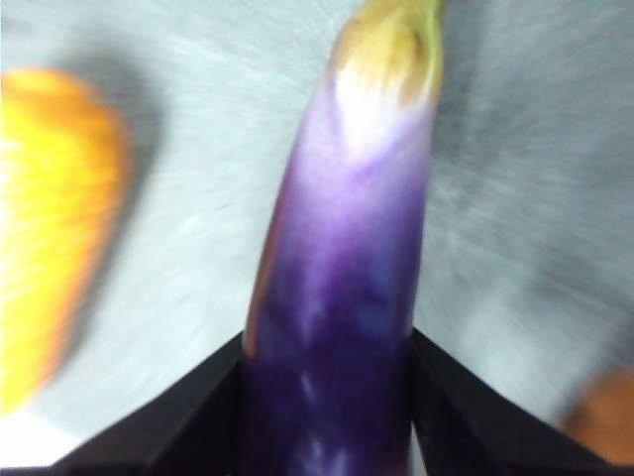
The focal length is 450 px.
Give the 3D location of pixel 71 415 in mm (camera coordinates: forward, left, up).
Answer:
(183, 103, -73)

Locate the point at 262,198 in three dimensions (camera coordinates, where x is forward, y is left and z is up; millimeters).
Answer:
(143, 20, 12)

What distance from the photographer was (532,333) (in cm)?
14.0

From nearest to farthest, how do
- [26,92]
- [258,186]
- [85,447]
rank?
[85,447] < [26,92] < [258,186]

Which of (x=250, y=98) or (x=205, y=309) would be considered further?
(x=205, y=309)

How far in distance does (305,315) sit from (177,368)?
0.103 metres

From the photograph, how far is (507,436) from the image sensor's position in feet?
0.233

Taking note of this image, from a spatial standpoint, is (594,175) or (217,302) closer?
(594,175)

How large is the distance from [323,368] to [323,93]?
5.4cm

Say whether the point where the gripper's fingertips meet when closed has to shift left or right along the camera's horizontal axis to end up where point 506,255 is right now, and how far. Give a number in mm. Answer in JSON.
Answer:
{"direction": "right", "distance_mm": 54}

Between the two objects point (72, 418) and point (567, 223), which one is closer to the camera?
point (567, 223)

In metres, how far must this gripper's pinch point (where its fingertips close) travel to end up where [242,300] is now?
0.044

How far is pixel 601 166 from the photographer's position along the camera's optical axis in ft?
0.404

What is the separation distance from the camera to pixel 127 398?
17.5 centimetres

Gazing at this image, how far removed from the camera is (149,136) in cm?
14.3

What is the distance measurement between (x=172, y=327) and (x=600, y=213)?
0.143 metres

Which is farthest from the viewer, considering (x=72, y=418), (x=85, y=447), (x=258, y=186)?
(x=72, y=418)

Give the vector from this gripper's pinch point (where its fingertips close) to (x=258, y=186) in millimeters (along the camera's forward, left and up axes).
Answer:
(19, 22, 46)

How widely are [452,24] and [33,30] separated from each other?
127mm

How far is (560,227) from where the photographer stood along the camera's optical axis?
130 mm

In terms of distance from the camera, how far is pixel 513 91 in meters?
0.122

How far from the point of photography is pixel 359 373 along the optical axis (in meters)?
0.084

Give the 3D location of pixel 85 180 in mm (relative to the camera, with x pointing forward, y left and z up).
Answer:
(125, 66, 15)

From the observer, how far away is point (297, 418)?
0.271 ft

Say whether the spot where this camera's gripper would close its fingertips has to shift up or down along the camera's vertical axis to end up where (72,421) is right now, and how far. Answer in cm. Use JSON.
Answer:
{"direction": "down", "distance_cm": 4.6}

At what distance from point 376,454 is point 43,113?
0.376 feet
